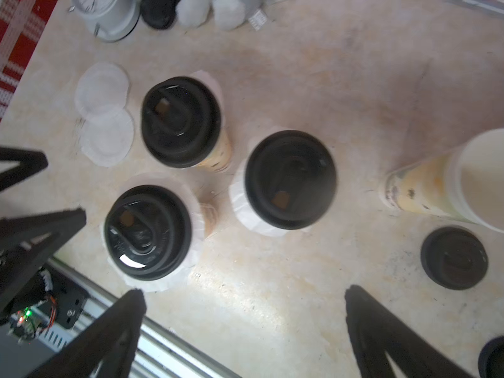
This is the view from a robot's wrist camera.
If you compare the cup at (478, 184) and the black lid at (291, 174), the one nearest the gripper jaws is the black lid.
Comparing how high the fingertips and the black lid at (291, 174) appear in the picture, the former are lower.
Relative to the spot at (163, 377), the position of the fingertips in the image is higher.
